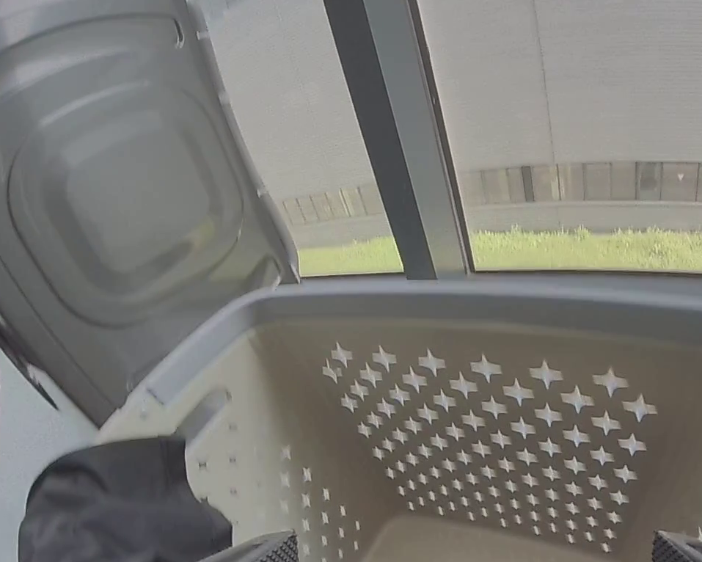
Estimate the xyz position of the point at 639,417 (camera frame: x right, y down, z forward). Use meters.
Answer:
(0.173, 0.081, 0.177)

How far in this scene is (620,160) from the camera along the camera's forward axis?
537mm

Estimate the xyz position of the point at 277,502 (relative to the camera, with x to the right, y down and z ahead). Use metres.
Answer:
(-0.083, 0.213, 0.347)

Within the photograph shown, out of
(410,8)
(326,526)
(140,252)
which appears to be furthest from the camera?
(410,8)

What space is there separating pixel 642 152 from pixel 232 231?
0.674 m

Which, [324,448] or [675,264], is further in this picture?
[675,264]

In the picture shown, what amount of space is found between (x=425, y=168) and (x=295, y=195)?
37.8 centimetres

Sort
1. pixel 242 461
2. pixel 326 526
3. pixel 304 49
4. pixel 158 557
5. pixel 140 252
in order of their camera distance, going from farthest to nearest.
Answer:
pixel 304 49 → pixel 140 252 → pixel 326 526 → pixel 242 461 → pixel 158 557

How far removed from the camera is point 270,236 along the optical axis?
2.186 ft

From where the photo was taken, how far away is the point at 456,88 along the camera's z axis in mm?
632

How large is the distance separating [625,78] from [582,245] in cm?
32.1

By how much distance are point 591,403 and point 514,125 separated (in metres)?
0.559

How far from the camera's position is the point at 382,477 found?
0.409m

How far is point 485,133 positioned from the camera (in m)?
0.648

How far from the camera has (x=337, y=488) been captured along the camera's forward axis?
0.394 m

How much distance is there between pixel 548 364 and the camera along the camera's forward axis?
21.1cm

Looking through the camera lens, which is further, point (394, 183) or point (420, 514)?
point (394, 183)

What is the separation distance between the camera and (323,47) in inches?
28.16

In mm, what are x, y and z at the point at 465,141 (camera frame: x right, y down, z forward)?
(199, -265, 678)

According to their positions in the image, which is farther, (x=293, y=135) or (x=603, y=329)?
(x=293, y=135)

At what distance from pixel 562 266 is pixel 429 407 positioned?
1.814 feet

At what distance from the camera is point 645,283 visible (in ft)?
1.986

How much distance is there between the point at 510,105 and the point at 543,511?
24.40 inches
